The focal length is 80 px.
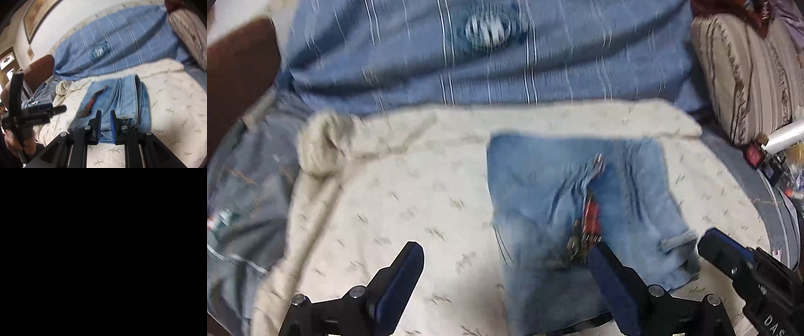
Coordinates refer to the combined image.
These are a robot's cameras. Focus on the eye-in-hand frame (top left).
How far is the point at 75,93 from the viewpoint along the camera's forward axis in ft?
1.664

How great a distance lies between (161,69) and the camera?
27.4 cm

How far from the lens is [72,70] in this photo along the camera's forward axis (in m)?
0.576

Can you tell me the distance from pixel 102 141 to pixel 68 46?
0.717 metres

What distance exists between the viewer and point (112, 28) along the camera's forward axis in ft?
1.331

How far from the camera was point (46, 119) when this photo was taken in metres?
0.111

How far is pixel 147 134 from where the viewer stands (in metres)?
0.062

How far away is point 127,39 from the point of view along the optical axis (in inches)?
15.42

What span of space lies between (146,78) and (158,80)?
54 mm

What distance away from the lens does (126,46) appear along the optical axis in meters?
0.392

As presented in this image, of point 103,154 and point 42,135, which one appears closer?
point 103,154

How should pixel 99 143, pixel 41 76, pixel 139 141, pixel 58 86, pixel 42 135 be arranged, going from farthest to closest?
1. pixel 41 76
2. pixel 58 86
3. pixel 42 135
4. pixel 99 143
5. pixel 139 141

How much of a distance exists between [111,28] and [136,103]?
502mm

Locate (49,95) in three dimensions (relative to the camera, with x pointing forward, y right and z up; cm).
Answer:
(49.8, -41.8, -3.2)

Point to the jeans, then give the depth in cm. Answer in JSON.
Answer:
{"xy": [116, 98], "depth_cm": 21.5}

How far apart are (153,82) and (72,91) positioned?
1.674ft

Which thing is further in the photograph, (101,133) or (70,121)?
(70,121)

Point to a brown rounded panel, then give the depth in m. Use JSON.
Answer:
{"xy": [38, 72], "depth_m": 0.763}

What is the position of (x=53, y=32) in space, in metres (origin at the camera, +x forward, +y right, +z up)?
(0.741, -0.757, 0.850)
